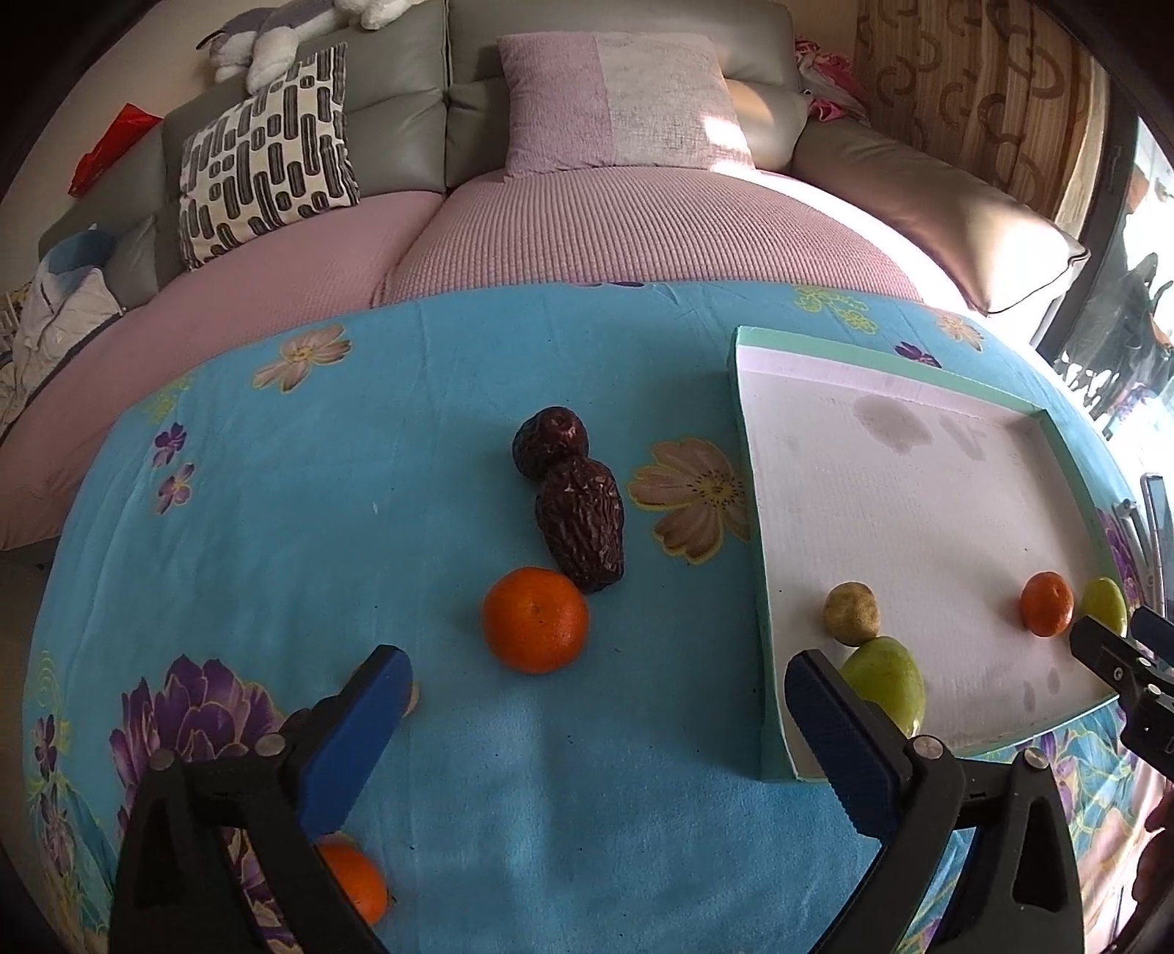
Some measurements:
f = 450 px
will need to grip the wrinkled dark date at (580,505), how wide is it
Answer in centimeters. Tell me briefly. About 3.4 centimetres, judging by the image.
I need the length of the wrinkled dark date at (580,505). Answer in centimeters. Tell me briefly. Around 5.4 centimetres long.
How wide should I open the fingers to get around the small orange at (536,617) (centimeters)? Tell me briefly. Close to 3.8 centimetres.
which one is more distant the green fruit at (882,671) or the wrinkled dark date at (580,505)
Answer in a sentence. It's the wrinkled dark date.
